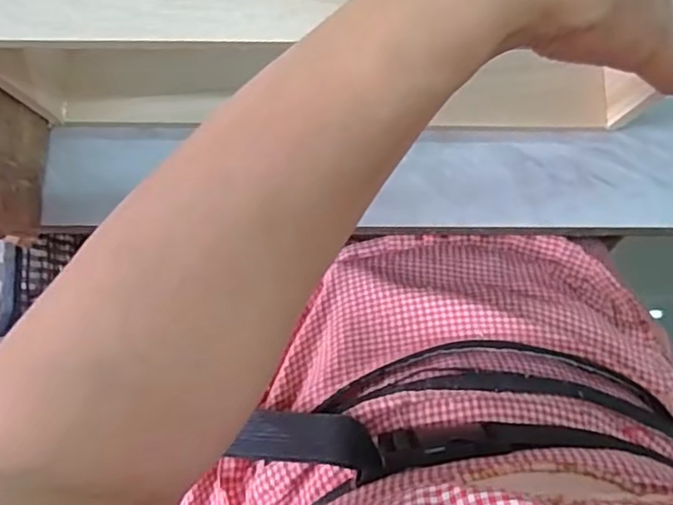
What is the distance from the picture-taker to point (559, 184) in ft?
1.173

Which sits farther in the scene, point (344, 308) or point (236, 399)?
point (344, 308)

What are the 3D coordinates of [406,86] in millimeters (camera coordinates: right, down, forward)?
(22, -52, 184)

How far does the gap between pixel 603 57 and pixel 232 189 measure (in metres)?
0.147

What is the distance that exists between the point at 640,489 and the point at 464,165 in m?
0.193

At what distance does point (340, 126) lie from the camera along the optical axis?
7.24 inches

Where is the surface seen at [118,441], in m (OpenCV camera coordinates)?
(-0.060, 0.052, 0.176)

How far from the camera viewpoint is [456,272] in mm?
411

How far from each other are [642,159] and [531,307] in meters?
0.113

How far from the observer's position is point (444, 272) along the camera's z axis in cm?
40.9

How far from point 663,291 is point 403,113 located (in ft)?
2.262

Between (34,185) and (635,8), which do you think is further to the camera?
(34,185)

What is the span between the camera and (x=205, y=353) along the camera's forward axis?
0.187 meters

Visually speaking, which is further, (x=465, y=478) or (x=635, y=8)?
(x=465, y=478)

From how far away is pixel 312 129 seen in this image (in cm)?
18.4

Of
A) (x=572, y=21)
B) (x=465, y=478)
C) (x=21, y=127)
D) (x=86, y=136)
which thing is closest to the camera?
(x=572, y=21)

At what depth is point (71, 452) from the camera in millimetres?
172

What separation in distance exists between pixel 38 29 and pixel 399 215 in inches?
8.06

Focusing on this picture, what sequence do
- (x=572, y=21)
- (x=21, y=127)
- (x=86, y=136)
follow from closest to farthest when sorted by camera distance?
1. (x=572, y=21)
2. (x=21, y=127)
3. (x=86, y=136)

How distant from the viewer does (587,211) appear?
353 mm

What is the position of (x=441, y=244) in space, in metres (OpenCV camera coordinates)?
(0.077, -0.006, 0.441)

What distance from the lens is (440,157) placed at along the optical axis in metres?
0.360

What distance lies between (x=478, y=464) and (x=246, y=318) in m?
0.126
